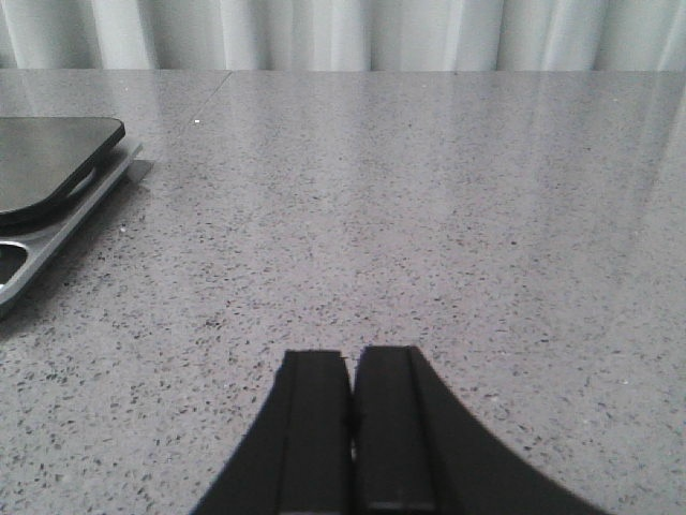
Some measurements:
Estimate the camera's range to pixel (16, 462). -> 17.6 cm
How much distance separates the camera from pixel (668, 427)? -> 18.9 cm
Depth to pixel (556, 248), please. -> 29.3 cm
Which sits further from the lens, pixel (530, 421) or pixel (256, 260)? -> pixel (256, 260)
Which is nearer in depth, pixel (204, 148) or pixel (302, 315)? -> pixel (302, 315)
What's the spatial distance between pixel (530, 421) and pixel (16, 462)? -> 17.6 cm
